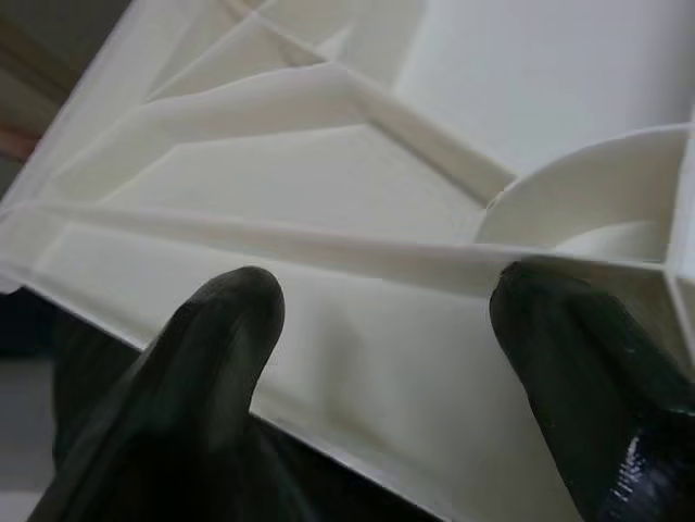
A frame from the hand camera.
The spot at pixel (150, 367) and the spot at pixel (276, 307) differ in depth, and the closer of them is the spot at pixel (150, 367).
The spot at pixel (530, 392) and the spot at pixel (356, 161) differ in depth, and the closer of them is the spot at pixel (530, 392).
The spot at pixel (457, 215) and the spot at pixel (604, 293) differ in depth, and the closer of them is the spot at pixel (604, 293).
Seen from the camera, the spot at pixel (225, 328) lies at a depth of 72 mm.
Straight-line distance, the spot at pixel (530, 392) to the spot at pixel (150, 367): 68 mm.
Between the spot at pixel (604, 293) and the spot at pixel (276, 307), the distance is 64 mm.
